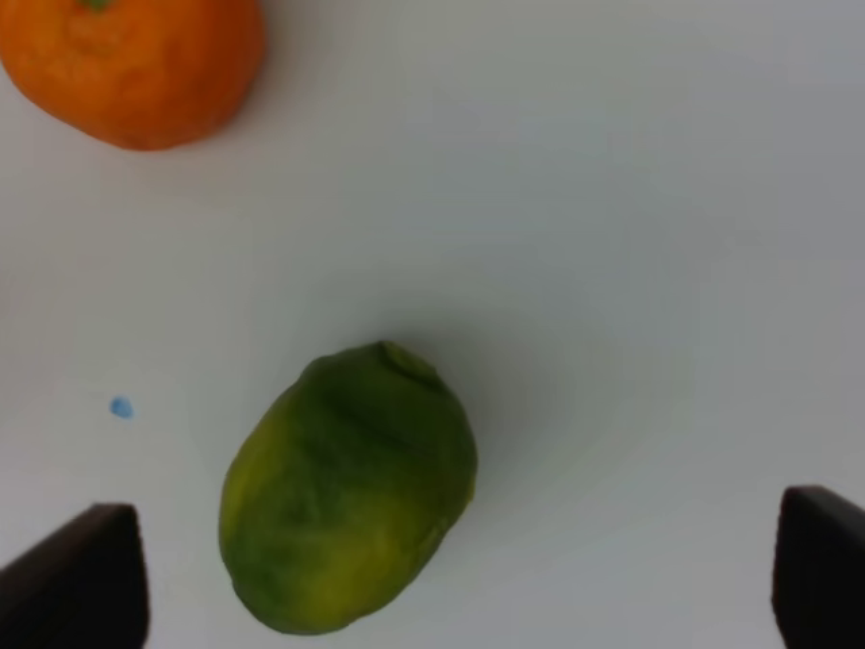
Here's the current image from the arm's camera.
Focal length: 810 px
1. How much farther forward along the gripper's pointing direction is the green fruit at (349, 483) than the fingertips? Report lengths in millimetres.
81 mm.
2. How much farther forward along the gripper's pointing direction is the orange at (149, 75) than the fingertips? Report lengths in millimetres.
131 mm.
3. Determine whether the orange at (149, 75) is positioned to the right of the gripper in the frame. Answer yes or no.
No.
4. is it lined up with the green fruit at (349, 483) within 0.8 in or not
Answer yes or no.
No.
